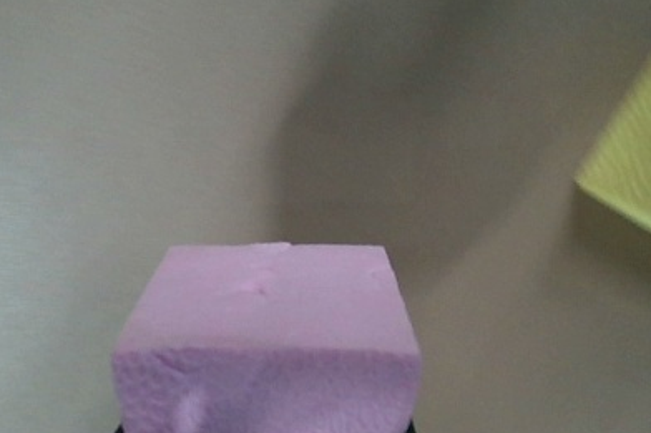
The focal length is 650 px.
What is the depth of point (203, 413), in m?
0.124
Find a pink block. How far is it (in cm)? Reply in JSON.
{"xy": [266, 359], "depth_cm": 12.2}
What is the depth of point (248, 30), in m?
0.216
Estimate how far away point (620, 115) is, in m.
0.232
